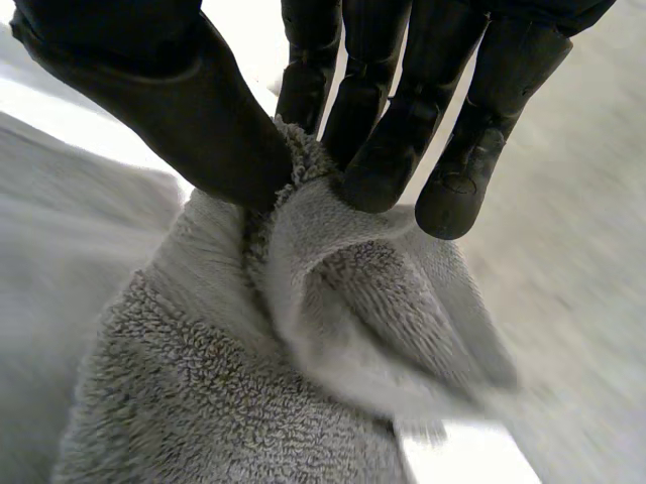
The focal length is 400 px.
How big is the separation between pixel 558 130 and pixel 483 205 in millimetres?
144

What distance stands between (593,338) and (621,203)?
178 millimetres

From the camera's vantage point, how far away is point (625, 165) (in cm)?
51.1

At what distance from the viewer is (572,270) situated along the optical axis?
530 mm

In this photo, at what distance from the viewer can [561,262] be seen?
0.539 meters

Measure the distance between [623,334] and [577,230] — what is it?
0.460 feet

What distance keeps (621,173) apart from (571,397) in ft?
0.979

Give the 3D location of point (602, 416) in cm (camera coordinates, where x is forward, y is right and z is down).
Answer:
(49.0, 35.2, 22.2)

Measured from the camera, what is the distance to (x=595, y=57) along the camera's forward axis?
0.548 m

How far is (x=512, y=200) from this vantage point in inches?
23.17

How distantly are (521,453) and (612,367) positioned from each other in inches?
6.46

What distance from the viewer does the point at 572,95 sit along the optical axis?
0.558 meters

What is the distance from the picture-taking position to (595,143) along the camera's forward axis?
1.752 feet

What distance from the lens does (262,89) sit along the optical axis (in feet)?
2.829

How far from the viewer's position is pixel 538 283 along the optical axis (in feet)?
1.812

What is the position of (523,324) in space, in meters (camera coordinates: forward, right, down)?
(0.557, 0.287, 0.121)

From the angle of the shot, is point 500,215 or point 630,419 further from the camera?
point 500,215

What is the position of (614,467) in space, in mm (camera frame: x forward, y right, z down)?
(477, 356, 277)

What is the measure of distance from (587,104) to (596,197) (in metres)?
0.133
